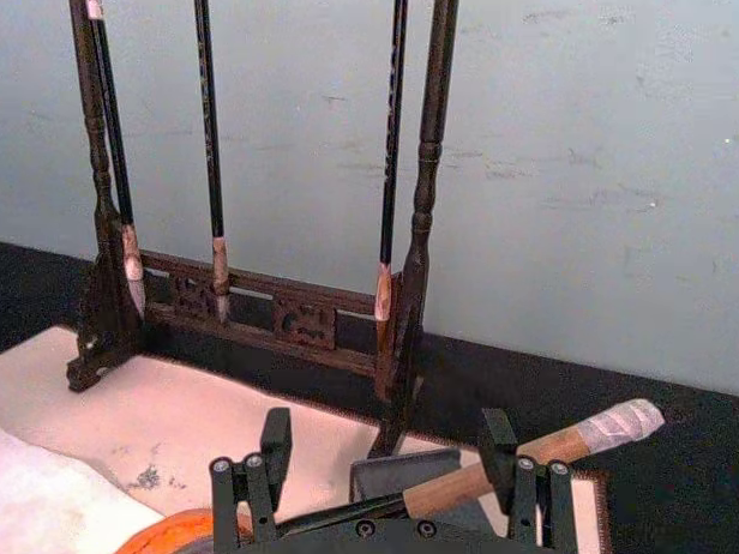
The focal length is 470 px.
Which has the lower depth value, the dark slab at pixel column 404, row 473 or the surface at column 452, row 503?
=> the surface at column 452, row 503
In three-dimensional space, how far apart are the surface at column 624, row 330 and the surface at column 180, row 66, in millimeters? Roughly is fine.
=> ~496 millimeters
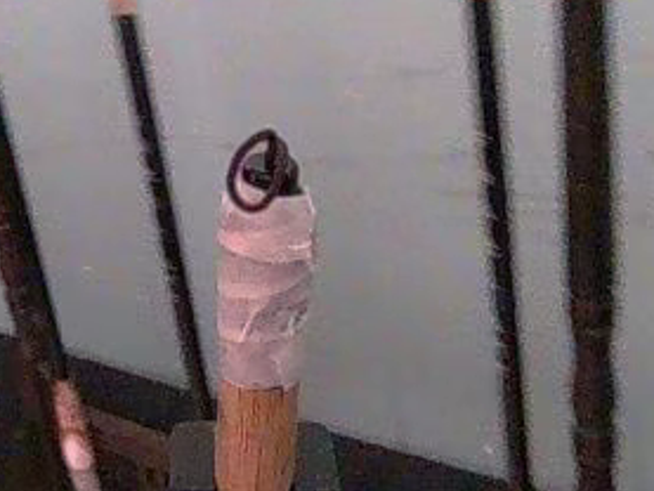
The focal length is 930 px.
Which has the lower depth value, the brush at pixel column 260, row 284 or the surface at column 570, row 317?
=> the brush at pixel column 260, row 284
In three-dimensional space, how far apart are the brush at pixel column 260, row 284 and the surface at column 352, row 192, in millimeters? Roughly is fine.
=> ~363 millimeters
